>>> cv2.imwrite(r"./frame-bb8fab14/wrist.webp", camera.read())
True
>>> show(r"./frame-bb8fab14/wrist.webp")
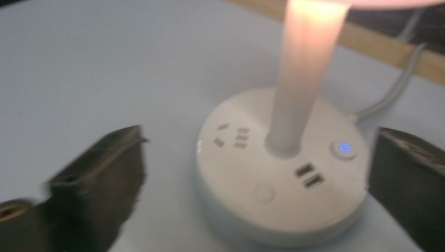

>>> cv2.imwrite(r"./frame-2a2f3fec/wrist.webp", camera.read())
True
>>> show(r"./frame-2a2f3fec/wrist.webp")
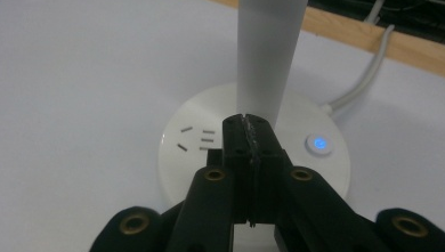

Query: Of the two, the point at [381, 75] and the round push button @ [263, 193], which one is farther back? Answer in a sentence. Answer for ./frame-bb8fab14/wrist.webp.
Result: Of the point at [381, 75] and the round push button @ [263, 193], the one with the larger depth is the point at [381, 75].
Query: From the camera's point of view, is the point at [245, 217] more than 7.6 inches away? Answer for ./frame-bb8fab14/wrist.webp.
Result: No.
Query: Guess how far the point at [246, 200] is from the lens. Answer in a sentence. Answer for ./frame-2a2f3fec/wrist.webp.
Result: The range from the camera to the point at [246, 200] is 3.1 inches.
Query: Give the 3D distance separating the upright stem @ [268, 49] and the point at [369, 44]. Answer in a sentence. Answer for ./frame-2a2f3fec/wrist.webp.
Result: Between the upright stem @ [268, 49] and the point at [369, 44], the distance is 10.9 inches.
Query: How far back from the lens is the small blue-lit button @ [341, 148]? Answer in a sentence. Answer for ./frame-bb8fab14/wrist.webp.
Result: The distance between the lens and the small blue-lit button @ [341, 148] is 6.6 inches.
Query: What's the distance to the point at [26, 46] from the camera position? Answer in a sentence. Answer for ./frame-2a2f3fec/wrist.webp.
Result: The picture puts the point at [26, 46] at a depth of 10.5 inches.
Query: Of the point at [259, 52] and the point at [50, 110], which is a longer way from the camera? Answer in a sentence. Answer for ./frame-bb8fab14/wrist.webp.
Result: For the point at [259, 52] versus the point at [50, 110], the deeper object is the point at [259, 52].
